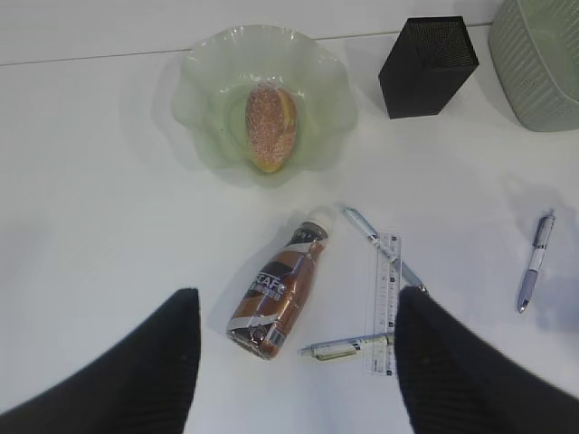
camera range to the spot at (286, 90) - 594 millimeters.
the spot at (337, 321) depth estimate - 498 millimeters.
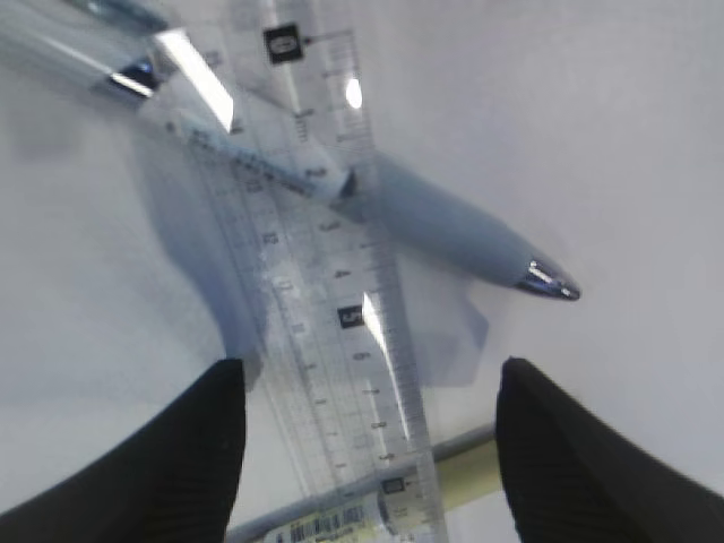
camera range to the spot at (268, 360) - 119 millimeters.
the spot at (640, 462) depth estimate - 79 millimeters.
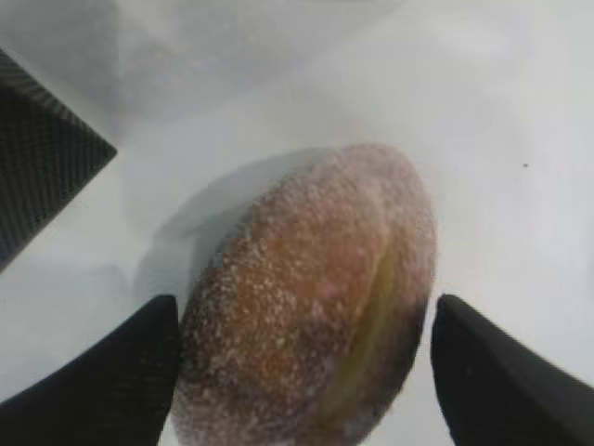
camera range to the spot at (170, 39) - 173 millimeters.
the spot at (349, 35) depth estimate - 176 millimeters.
